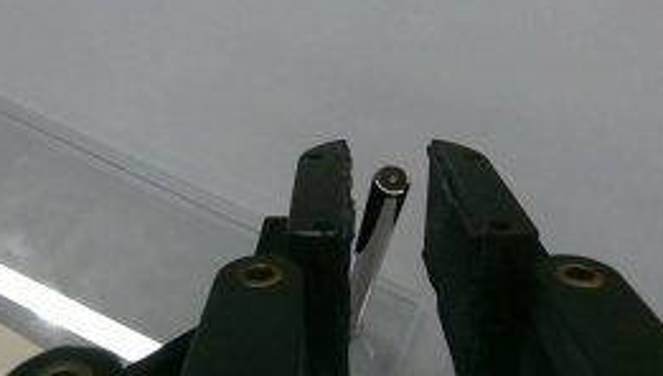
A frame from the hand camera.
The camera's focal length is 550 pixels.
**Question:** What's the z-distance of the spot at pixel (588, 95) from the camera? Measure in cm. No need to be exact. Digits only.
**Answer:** 20

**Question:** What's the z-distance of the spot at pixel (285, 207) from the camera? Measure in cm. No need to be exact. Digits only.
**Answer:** 16

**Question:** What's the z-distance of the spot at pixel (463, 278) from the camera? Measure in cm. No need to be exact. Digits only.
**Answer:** 8

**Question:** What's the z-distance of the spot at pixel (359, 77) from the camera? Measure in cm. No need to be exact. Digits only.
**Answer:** 19

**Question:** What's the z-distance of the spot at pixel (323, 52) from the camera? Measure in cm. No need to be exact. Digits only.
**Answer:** 20

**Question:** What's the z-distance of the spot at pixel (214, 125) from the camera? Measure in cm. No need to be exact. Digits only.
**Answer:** 17

